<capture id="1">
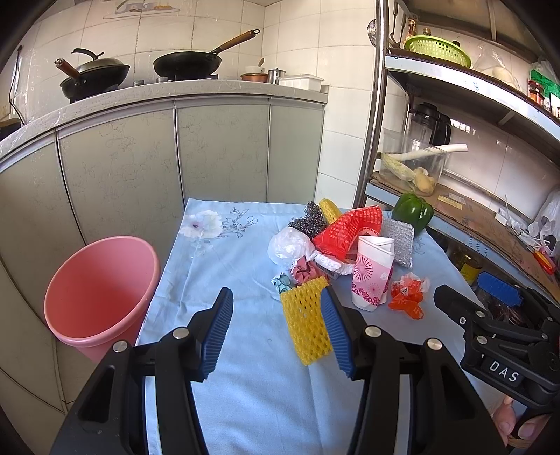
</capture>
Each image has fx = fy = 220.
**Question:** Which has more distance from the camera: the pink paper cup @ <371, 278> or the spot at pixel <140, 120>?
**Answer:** The spot at pixel <140, 120>.

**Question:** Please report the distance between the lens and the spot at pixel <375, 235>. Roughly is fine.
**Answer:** Approx. 25 cm.

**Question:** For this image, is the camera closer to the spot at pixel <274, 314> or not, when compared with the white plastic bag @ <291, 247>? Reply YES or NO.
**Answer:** YES.

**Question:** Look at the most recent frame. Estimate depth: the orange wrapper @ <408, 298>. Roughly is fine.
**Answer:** Approx. 23 cm.

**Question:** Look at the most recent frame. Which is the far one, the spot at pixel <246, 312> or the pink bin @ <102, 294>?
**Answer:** The pink bin @ <102, 294>.

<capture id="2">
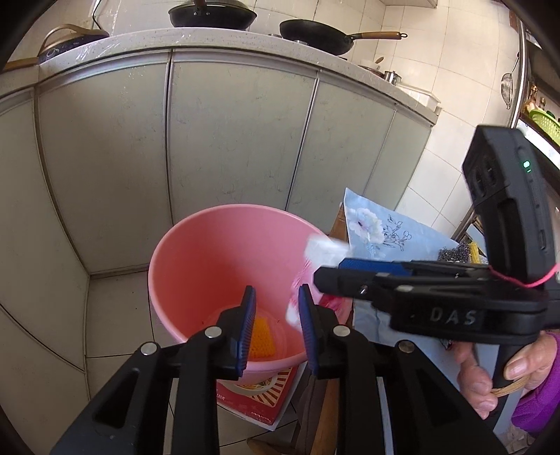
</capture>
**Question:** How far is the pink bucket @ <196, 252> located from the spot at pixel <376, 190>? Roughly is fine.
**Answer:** Approx. 91 cm.

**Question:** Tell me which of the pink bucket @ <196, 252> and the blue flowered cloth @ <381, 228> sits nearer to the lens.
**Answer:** The pink bucket.

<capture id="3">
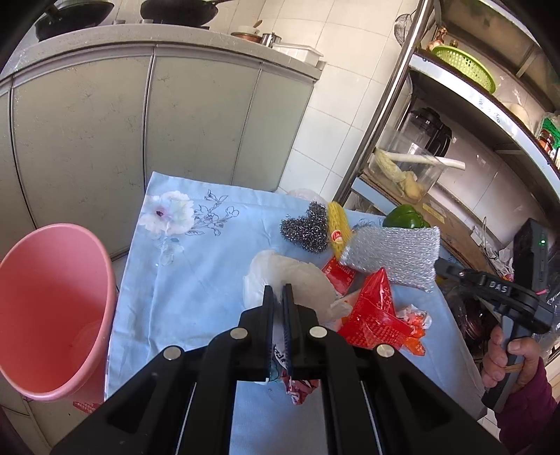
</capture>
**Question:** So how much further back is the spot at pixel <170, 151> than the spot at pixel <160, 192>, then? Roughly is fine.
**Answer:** Approx. 29 cm.

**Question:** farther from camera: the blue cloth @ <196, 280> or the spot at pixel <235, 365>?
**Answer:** The blue cloth @ <196, 280>.

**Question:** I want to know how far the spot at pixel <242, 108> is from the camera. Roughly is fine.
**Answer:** Approx. 67 cm.

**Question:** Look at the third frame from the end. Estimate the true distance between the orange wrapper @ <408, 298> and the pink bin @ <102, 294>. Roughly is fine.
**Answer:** Approx. 52 cm.

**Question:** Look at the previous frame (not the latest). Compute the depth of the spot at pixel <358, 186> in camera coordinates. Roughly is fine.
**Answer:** Approx. 86 cm.

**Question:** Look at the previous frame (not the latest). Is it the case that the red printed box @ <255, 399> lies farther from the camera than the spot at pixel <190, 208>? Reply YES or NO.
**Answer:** NO.

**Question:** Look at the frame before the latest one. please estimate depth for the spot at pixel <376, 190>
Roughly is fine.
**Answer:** Approx. 94 cm.

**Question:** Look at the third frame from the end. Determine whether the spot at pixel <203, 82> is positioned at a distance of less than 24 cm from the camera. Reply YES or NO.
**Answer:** NO.

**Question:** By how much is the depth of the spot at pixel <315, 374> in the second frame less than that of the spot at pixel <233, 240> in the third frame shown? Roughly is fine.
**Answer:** 21 cm.

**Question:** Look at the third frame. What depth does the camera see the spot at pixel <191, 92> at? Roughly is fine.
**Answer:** Approx. 48 cm.

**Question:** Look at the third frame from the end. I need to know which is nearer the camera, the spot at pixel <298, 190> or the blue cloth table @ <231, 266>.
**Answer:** The blue cloth table @ <231, 266>.

